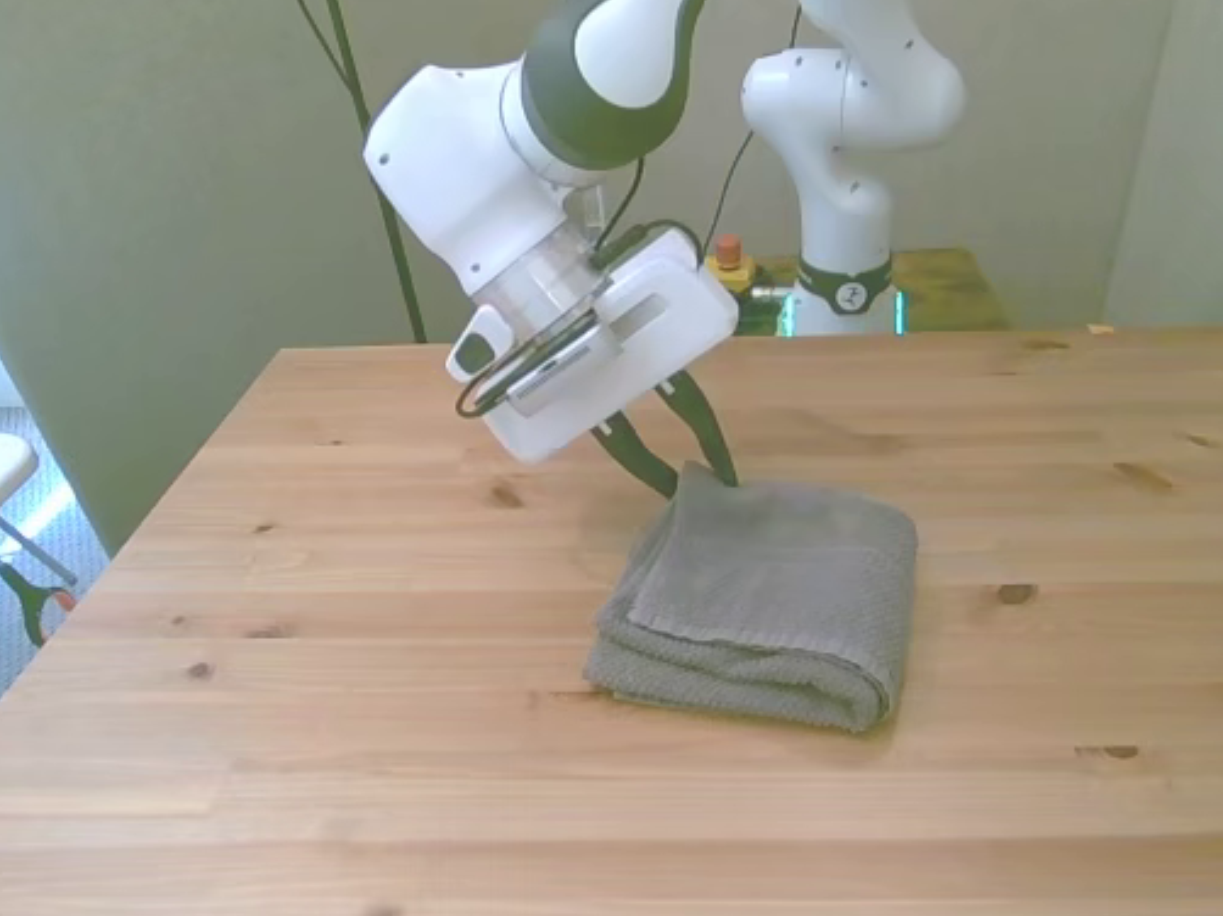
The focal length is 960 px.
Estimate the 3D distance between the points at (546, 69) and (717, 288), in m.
0.18
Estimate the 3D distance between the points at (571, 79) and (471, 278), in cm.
15.1
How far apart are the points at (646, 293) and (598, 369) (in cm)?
6.6
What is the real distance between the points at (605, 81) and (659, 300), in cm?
14.9
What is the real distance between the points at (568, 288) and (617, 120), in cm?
11.9
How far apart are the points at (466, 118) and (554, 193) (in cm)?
7.6
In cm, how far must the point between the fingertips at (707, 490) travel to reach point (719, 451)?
4.1
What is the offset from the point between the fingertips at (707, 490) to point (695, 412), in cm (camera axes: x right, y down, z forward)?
-0.9, -5.8, -4.0
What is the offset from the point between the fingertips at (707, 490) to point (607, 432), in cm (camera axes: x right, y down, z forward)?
-7.2, -4.4, -2.2
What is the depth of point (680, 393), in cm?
67.1
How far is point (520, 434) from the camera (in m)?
0.70
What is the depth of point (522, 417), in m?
0.69
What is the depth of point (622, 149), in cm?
57.3
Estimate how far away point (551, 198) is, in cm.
64.6
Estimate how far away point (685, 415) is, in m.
0.68
